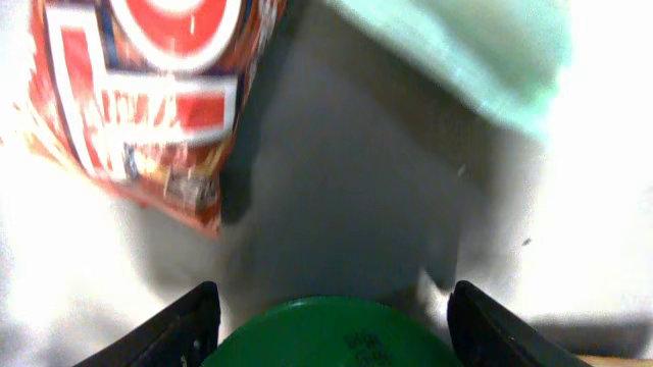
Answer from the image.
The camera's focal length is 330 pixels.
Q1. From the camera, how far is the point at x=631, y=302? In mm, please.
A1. 97 millimeters

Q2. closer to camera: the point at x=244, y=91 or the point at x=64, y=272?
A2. The point at x=244, y=91

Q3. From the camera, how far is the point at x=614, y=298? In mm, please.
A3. 97 millimeters

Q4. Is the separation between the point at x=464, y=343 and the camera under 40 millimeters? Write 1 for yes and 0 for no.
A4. 0

